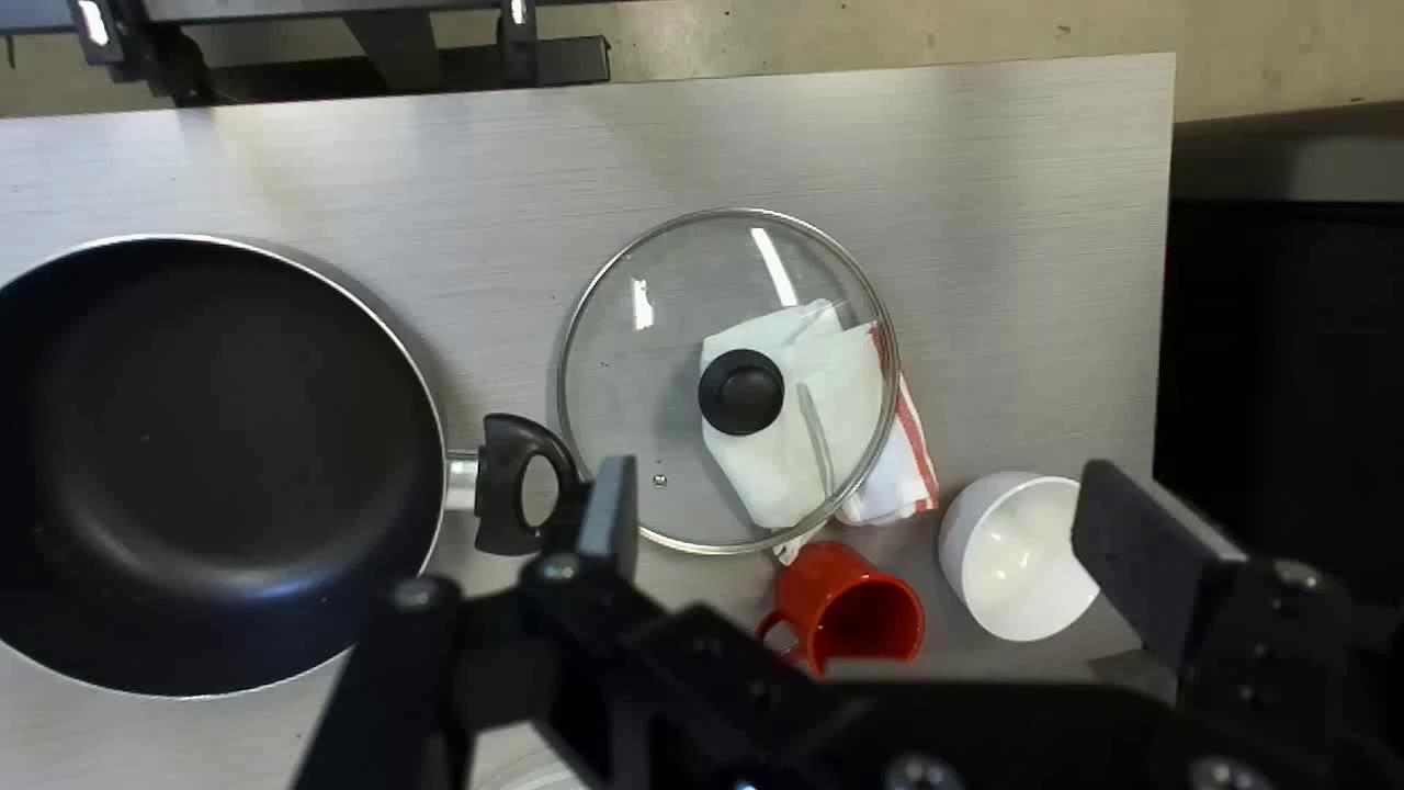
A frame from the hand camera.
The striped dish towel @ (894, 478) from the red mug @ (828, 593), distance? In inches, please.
4 in
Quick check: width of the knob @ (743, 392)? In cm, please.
6 cm
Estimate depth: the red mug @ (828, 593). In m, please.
0.56 m
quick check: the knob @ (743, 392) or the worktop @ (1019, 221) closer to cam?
The knob
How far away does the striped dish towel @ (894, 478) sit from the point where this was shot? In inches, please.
24 in
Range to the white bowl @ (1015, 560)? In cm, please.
64 cm
